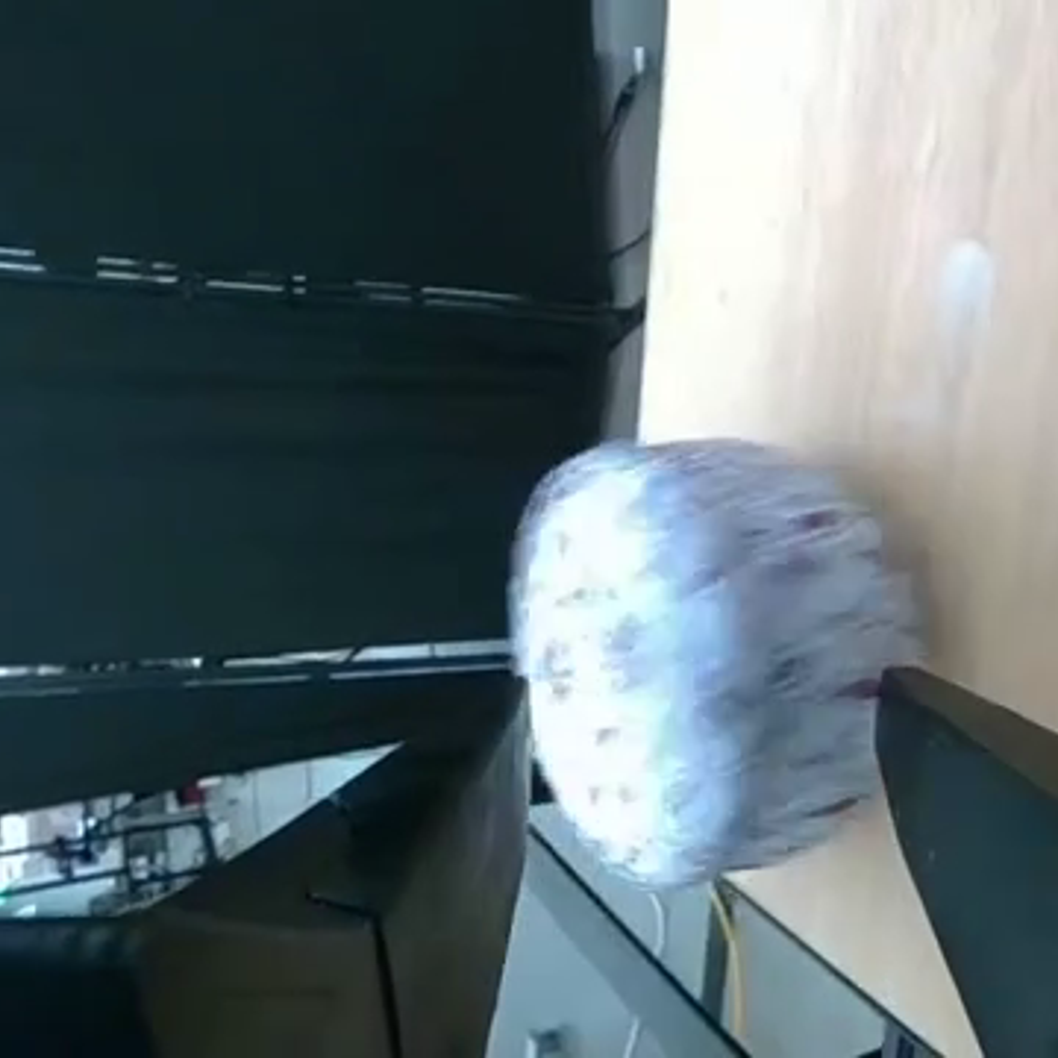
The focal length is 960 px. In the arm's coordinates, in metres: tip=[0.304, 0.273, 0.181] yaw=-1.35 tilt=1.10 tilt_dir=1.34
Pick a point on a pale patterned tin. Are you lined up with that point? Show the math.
Pale patterned tin: at (703, 692)
Spot straight below the gripper: (735, 701)
Gap right in the picture ~ -0.002 m
Gap up in the picture ~ 0.000 m
Picture right, in the arm's axes = (cos(yaw), sin(yaw)) = (cos(-1.35), sin(-1.35)) = (0.219, -0.976)
Picture up, in the arm's axes = (-sin(yaw), cos(yaw)) = (0.976, 0.219)
Move = gap right * picture right + gap up * picture up = -0.002 * (0.219, -0.976) + 0.000 * (0.976, 0.219) = (0.000, 0.002) m
New position = tip + move = (0.304, 0.273) + (0.000, 0.002) = (0.304, 0.275) m
Distance to move = sqrt(0.000**2 + 0.002**2) = 0.002 m
Lined up (within 0.02 m)? 0.002 < 0.02, so yes
